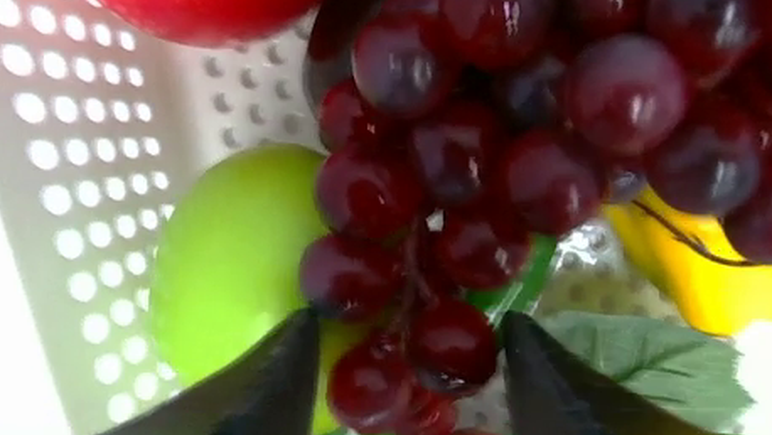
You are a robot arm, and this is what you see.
How far must you still advance to be level with the green apple near (236,236)?
0.8 in in the pointing direction.
Distance from the jaw tips to the green leafy vegetable near (681,368) along the approach axis?
1.1 in in the pointing direction.
Relative to my gripper, is the white slotted basket near (48,128) on the left or the right?
Pretty sure it's left.
Would the gripper still be short of the white slotted basket near (48,128) after advancing 1 in in the direction it points?
Yes.
I need to line up with the green apple near (236,236). How far sideways?
Close to 1.7 in left.
